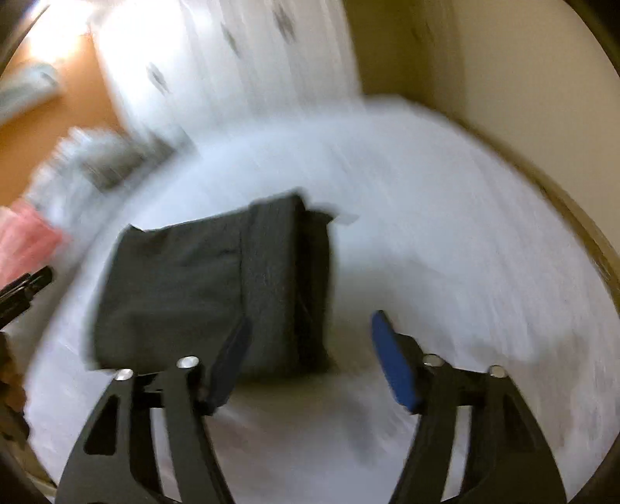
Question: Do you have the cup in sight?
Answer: No

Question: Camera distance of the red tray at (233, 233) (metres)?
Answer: Not found

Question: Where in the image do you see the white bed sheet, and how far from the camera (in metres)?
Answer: (446, 240), 0.276 meters

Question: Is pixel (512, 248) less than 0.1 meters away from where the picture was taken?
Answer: No

